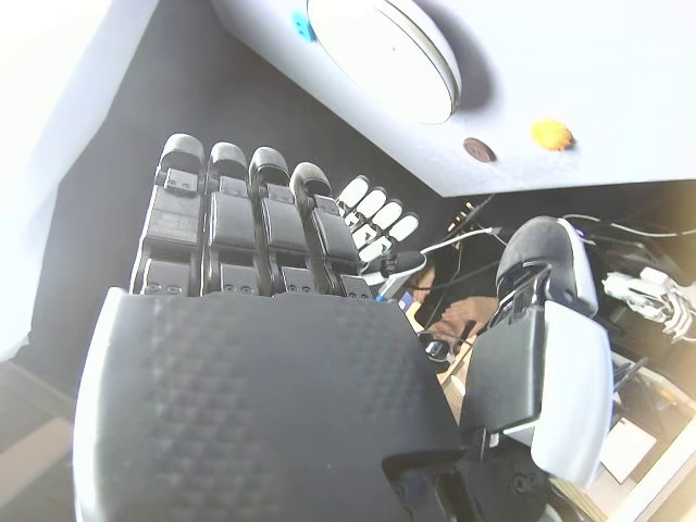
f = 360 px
(1) Give me the range from the camera to the spot at pixel (598, 252).
Solution: Approximately 105.6 centimeters
(2) what is distance of the spot at pixel (675, 504) to the camera
Solution: Approximately 33.7 centimeters
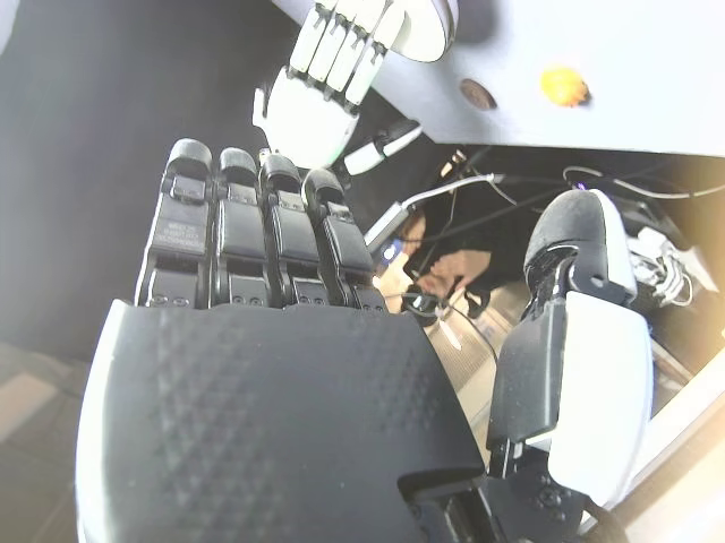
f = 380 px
(3) Give me the range from the camera to the spot at pixel (627, 208).
Solution: Approximately 91.6 centimeters
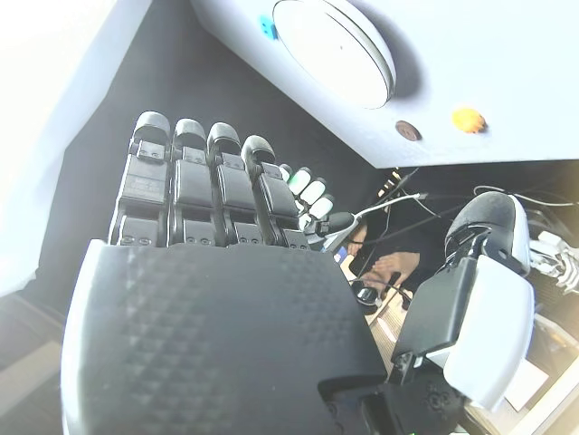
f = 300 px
(4) Give me the range from the camera to the spot at pixel (564, 417).
Solution: Approximately 34.6 centimeters
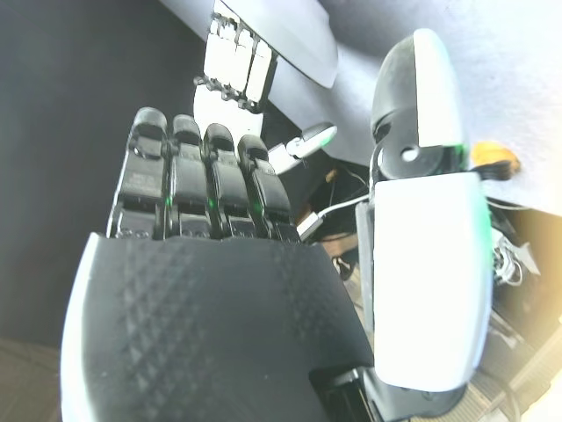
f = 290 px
(5) Give me the range from the camera to the spot at pixel (503, 257).
Solution: Approximately 96.6 centimeters
